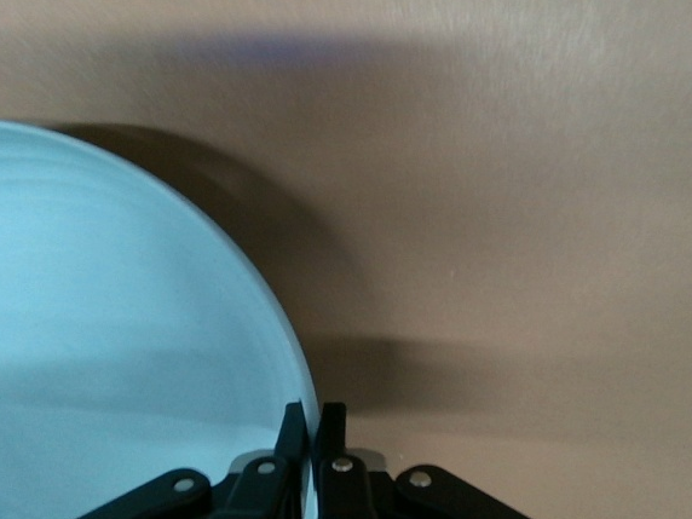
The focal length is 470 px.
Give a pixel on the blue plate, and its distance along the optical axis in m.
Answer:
(104, 351), 0.164 m

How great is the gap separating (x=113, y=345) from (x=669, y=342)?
0.185m

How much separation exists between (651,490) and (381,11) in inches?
7.35

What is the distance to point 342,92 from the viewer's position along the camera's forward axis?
0.418 feet

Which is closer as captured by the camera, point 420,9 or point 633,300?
point 420,9

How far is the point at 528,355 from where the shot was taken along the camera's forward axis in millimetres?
152

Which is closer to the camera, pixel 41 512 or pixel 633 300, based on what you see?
pixel 633 300

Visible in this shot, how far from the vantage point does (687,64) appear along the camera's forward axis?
11.9 cm

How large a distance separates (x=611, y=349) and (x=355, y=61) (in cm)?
11.9

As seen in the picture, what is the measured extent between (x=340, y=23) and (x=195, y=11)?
3.8 centimetres

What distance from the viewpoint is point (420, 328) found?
0.151 metres

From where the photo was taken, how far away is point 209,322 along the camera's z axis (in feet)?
0.507

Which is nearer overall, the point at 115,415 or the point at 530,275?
the point at 530,275

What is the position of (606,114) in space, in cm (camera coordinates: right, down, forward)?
(7.0, -3.9, 12.4)

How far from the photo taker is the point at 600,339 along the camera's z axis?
14.8 cm

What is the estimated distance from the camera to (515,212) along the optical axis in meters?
0.136

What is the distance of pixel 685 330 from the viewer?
145mm

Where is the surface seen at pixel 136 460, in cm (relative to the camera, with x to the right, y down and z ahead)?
(-8.0, 7.7, 17.8)
